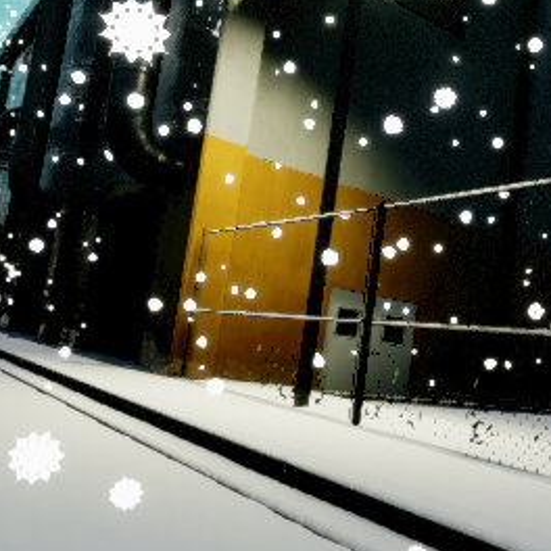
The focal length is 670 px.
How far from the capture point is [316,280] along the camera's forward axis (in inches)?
417

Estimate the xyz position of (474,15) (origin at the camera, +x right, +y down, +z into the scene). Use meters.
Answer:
(5.87, -7.59, 18.85)

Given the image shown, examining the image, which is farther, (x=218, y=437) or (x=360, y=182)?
(x=360, y=182)

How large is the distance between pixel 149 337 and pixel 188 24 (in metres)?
8.00

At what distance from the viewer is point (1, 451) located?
5.99 m

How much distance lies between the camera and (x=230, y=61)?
14225mm

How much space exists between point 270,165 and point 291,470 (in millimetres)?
10664

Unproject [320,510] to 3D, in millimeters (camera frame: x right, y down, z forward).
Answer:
(340, 1640, 4687)

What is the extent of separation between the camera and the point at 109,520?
4.22 meters

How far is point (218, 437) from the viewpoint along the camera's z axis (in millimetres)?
6547

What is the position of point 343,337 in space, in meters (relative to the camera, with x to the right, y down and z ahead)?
(1.76, 1.50, 16.44)

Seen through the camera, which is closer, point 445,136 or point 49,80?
point 445,136

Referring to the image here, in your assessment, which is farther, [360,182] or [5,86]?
[5,86]

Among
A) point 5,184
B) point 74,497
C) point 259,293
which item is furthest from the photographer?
point 5,184

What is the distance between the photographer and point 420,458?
21.2 feet

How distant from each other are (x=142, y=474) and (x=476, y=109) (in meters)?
16.3

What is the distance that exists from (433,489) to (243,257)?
10.4m

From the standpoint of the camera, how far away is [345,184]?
16374 millimetres

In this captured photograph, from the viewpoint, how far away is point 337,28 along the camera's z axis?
53.4 ft

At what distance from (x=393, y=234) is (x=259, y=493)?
12822 mm

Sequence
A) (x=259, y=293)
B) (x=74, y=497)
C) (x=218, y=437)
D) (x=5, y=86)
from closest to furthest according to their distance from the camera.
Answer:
1. (x=74, y=497)
2. (x=218, y=437)
3. (x=259, y=293)
4. (x=5, y=86)

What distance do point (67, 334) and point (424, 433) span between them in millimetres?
15329

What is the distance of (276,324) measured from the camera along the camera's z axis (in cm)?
1532
